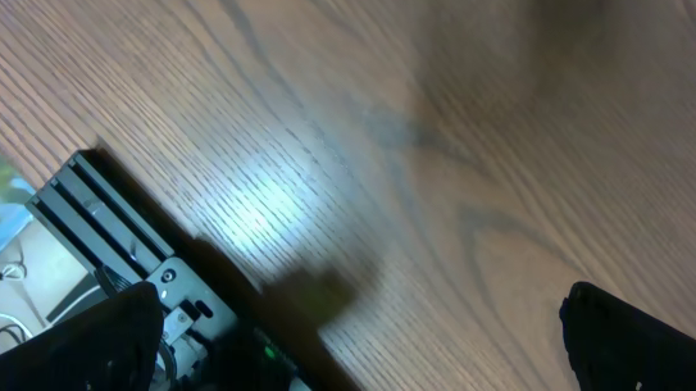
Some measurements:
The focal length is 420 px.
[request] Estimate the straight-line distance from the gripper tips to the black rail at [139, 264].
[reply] 10.8 inches.
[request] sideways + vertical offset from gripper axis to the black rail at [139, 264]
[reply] 6.5 inches to the left / 5.3 inches down.
